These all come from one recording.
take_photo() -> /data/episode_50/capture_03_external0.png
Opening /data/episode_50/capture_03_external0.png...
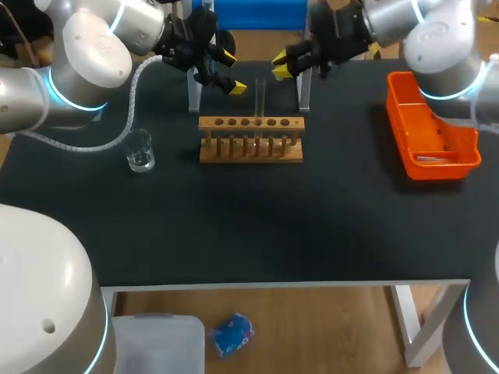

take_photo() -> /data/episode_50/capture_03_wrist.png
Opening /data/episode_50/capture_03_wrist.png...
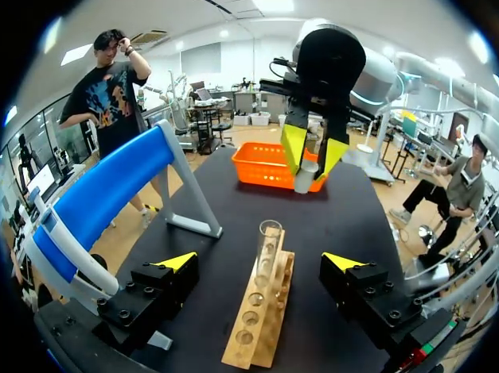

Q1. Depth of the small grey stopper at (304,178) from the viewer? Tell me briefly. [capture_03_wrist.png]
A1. 0.14 meters, roughly.

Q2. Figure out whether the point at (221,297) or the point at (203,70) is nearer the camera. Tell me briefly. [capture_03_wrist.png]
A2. Closer: the point at (221,297)

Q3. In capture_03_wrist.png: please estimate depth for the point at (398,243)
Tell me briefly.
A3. 1.03 meters from the camera.

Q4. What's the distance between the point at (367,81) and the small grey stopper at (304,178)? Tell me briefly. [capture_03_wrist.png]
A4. ~0.24 meters

